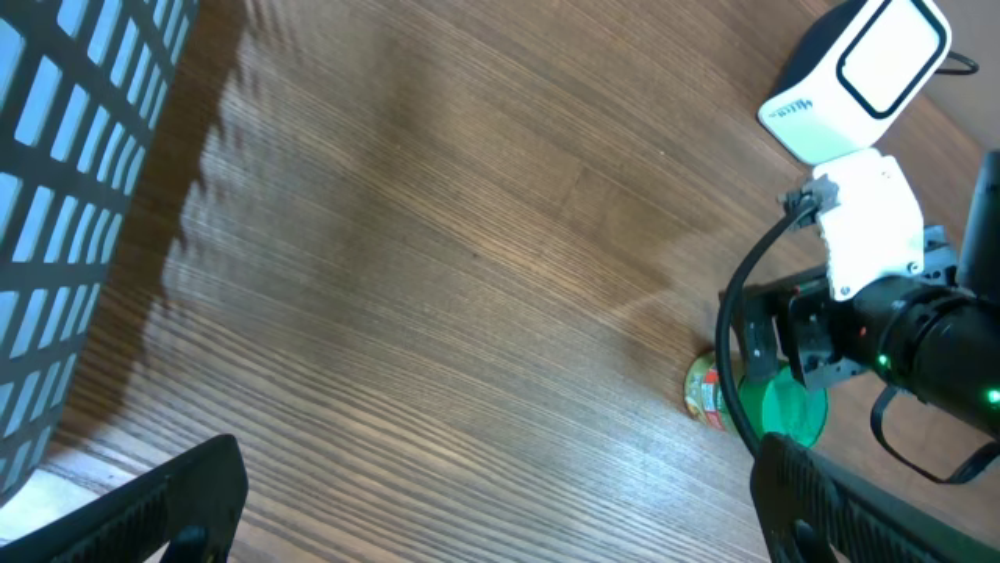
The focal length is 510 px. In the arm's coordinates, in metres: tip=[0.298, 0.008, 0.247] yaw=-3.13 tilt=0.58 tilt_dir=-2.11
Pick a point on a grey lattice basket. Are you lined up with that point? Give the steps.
Grey lattice basket: at (88, 49)
Going straight down, the gripper lands at: (373, 342)
Offset right in the picture ~ -0.110 m
Offset up in the picture ~ 0.114 m
Picture right, in the arm's axes = (cos(yaw), sin(yaw)) = (cos(-3.13), sin(-3.13)) = (-1.000, -0.012)
Picture up, in the arm's axes = (-sin(yaw), cos(yaw)) = (0.012, -1.000)
Move = offset right * picture right + offset up * picture up = -0.110 * (-1.000, -0.012) + 0.114 * (0.012, -1.000) = (0.111, -0.113) m
Target = tip + move = (0.298, 0.008) + (0.111, -0.113) = (0.409, -0.105) m
Length of the move = sqrt(0.111**2 + (-0.113)**2) = 0.158 m
Lined up (within 0.02 m)? 0.158 >= 0.02, so no
